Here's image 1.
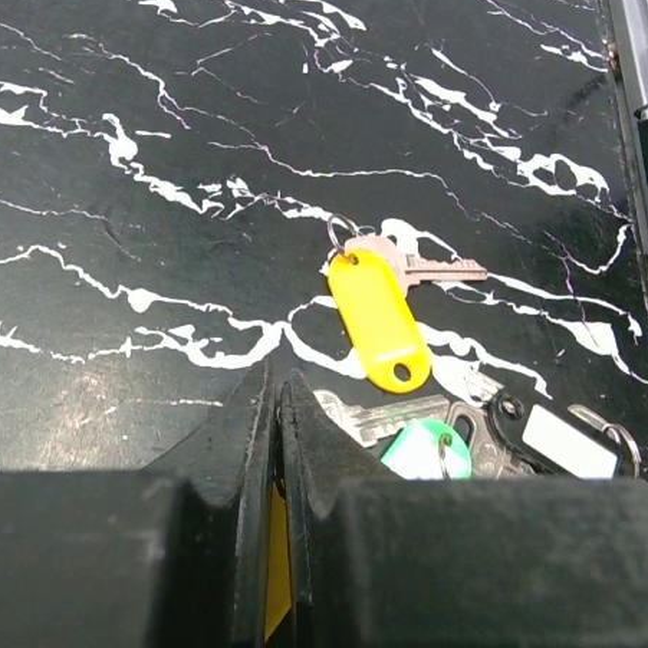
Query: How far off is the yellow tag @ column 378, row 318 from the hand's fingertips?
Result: 4.1 centimeters from the fingertips.
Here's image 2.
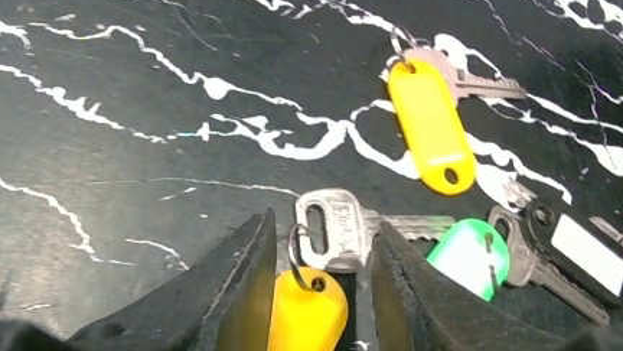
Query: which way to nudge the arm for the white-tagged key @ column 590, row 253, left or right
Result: I'd say right.
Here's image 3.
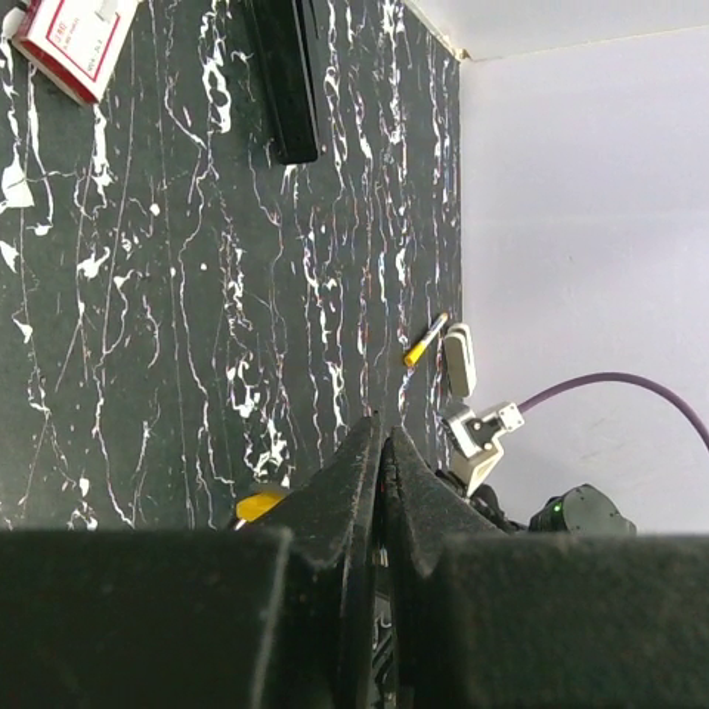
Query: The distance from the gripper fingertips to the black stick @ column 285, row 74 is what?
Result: About 34.2 centimeters.
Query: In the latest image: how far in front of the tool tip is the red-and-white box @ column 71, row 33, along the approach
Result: Estimated 19.8 centimeters.
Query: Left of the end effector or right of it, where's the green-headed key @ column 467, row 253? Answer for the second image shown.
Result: Right, that's it.
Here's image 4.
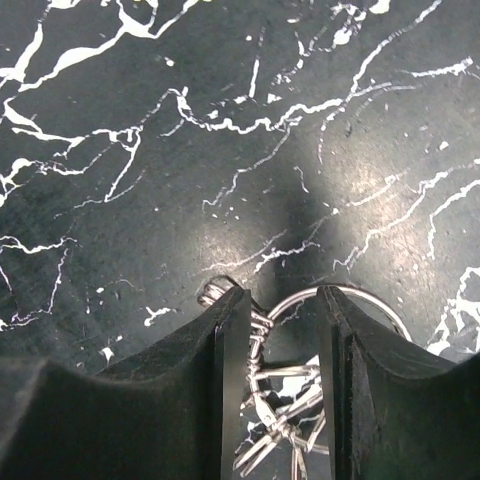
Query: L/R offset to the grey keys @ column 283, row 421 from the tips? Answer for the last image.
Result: Just about 0.3 centimeters to the right.
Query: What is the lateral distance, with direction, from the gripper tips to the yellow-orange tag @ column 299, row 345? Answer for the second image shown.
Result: Roughly 0.4 centimeters to the left.
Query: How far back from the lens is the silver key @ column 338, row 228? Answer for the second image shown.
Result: Close to 15.9 centimeters.
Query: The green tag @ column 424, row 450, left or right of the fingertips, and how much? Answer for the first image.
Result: Close to 4.1 centimeters to the right.
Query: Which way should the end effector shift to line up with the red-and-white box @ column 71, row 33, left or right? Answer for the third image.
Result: Left, I think.
